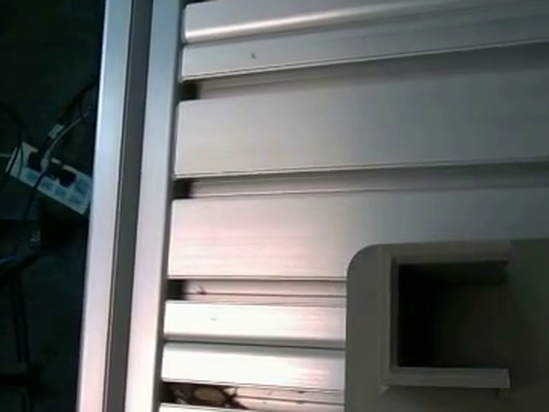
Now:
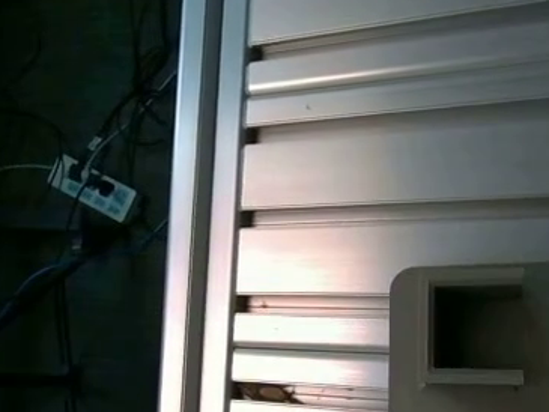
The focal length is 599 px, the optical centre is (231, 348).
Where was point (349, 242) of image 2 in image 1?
[300, 216]
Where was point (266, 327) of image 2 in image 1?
[203, 316]
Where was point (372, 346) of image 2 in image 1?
[326, 340]
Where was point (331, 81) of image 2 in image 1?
[281, 26]
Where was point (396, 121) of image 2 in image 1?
[356, 72]
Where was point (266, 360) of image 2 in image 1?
[203, 356]
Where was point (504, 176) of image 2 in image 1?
[483, 139]
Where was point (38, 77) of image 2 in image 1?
out of view
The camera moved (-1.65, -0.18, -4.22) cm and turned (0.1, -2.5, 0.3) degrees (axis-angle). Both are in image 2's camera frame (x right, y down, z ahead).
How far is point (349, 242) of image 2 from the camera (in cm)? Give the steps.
In image 1: (300, 216)
Lens distortion: small
Without the rotation = (300, 216) rotated by (-0.1, 2.5, -0.3) degrees = (326, 216)
Parallax in y = 216 - 242 = -26 px
Pixels from centre = 216 - 348 = -132 px
Depth = (focal length * move down - pixels from centre * move ahead) / parallax = (599 * (-0.18) - (-132) * (-4.22)) / (-26) = (-107.82 - 557.04) / (-26) = -664.86 / (-26) = 25.6 cm
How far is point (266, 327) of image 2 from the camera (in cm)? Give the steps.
In image 1: (203, 316)
Lens distortion: small
Without the rotation = (203, 316) rotated by (-0.1, 2.5, -0.3) degrees = (229, 317)
Parallax in x = 229 - 266 = -37 px
Pixels from centre = 229 - 231 = -2 px
Depth = (focal length * move right - pixels from centre * move ahead) / parallax = (599 * (-1.65) - (-2) * (-4.22)) / (-37) = (-988.35 - 8.44) / (-37) = -996.79 / (-37) = 26.9 cm
